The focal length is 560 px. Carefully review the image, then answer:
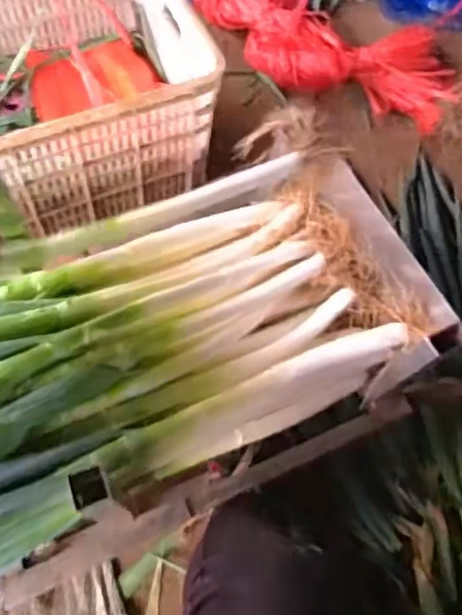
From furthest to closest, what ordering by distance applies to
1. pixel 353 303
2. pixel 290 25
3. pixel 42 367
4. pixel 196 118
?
pixel 290 25, pixel 196 118, pixel 353 303, pixel 42 367

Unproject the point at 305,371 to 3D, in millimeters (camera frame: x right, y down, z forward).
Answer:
(72, 61, 595)

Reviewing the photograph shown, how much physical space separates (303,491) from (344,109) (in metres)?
0.693

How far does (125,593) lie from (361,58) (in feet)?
3.141

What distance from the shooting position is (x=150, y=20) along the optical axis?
0.852 m

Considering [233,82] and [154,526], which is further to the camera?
[233,82]

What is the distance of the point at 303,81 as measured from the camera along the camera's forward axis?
1.044 m

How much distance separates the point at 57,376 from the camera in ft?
1.679

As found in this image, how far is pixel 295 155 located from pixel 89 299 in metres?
0.261

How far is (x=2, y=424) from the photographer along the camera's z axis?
18.61 inches

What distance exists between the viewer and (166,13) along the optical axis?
0.783 m

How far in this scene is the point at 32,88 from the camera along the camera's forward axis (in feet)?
2.783

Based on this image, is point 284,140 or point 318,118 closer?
point 284,140

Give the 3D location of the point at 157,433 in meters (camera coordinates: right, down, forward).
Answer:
(-0.070, 0.113, 0.531)

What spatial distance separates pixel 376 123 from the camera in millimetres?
1051

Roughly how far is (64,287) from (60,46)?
0.524m

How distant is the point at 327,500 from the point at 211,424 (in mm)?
299

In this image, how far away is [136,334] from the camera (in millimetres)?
554

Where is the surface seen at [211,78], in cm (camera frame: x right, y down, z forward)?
(-2.5, -29.4, 68.6)

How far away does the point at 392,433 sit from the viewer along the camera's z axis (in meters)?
0.824

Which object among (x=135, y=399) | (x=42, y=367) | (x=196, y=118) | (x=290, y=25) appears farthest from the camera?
(x=290, y=25)

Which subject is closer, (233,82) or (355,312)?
(355,312)
